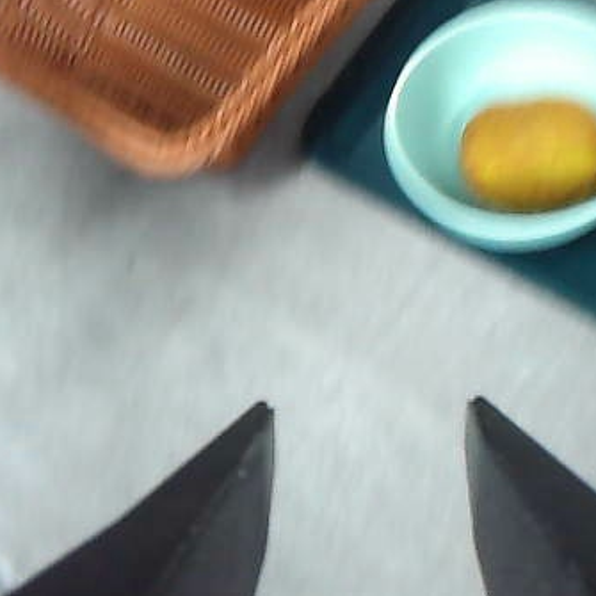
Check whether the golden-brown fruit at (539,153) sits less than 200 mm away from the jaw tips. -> No
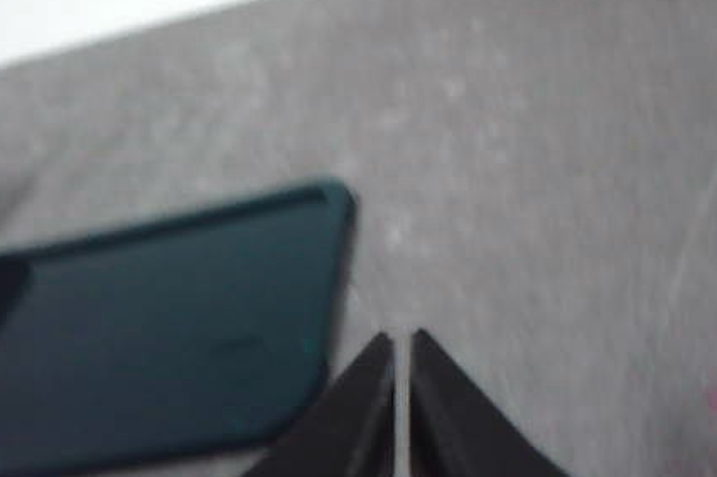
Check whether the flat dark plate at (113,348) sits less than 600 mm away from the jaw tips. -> Yes
